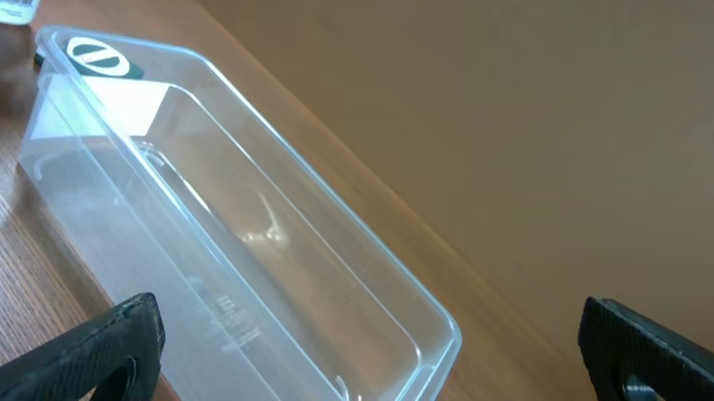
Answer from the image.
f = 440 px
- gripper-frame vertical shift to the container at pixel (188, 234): 5.8cm down
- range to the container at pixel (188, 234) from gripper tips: 16.4cm
